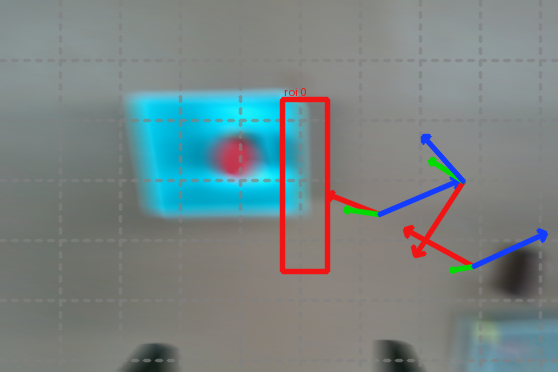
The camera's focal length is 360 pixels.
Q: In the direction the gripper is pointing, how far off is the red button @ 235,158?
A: 16.5 cm.
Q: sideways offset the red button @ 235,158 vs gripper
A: Left by 4.9 cm.
